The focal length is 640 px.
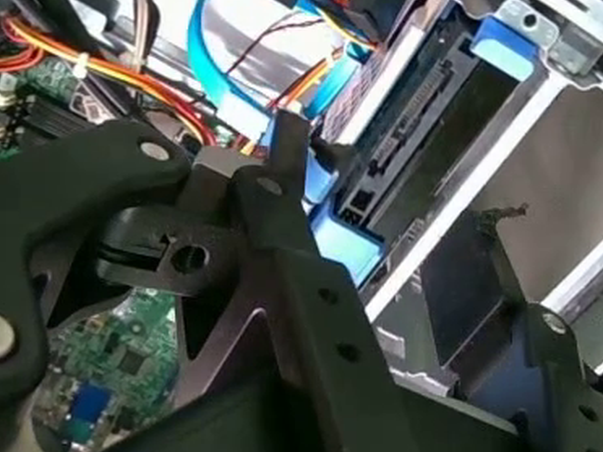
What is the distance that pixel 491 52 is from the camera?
0.530 feet

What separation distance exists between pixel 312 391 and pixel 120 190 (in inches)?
1.67

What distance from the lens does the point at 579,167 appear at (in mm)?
254

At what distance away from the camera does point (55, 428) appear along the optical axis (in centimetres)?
43.1

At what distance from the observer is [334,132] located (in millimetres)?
209

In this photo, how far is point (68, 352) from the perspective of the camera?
43.5 centimetres

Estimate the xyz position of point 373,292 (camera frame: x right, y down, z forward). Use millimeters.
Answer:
(24, 22, 216)

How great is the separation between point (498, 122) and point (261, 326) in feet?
0.392

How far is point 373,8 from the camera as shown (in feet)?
0.450

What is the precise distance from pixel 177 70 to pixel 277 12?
0.062m

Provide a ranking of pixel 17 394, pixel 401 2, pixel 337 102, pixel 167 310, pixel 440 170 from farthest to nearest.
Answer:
1. pixel 167 310
2. pixel 337 102
3. pixel 440 170
4. pixel 401 2
5. pixel 17 394

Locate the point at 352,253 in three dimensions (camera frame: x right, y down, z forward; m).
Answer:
(0.016, 0.009, 0.203)

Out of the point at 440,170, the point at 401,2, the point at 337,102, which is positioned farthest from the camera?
the point at 337,102

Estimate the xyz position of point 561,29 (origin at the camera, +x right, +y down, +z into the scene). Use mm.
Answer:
(68, -52, 165)

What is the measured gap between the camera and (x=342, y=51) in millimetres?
253

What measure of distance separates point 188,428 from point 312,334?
1.9 cm

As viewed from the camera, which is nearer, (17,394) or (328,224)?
(17,394)

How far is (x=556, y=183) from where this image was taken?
10.53 inches

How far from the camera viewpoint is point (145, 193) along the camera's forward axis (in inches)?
3.90

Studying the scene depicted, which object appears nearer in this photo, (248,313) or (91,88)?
(248,313)

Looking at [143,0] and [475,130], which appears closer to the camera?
[475,130]

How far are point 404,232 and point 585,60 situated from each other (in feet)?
0.237

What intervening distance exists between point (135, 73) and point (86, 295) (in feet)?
0.540
